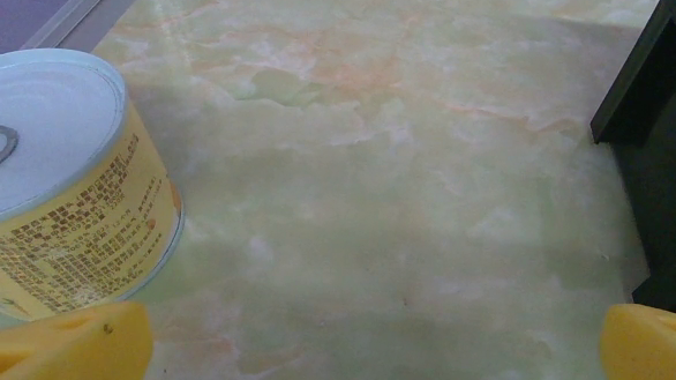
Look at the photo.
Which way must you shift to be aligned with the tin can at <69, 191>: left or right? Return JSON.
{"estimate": "left"}
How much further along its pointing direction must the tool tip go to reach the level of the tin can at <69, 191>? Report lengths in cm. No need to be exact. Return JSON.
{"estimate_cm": 3}
